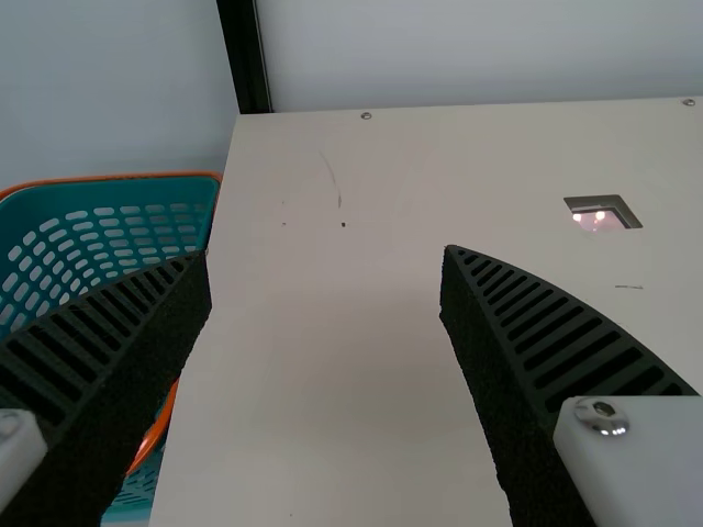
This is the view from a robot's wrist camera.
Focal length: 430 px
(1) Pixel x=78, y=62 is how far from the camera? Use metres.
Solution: 0.539m
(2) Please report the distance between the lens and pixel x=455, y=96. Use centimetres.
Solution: 61.3cm
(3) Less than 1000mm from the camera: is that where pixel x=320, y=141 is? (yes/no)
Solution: yes
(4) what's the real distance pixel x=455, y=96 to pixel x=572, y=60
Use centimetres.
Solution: 16.8cm
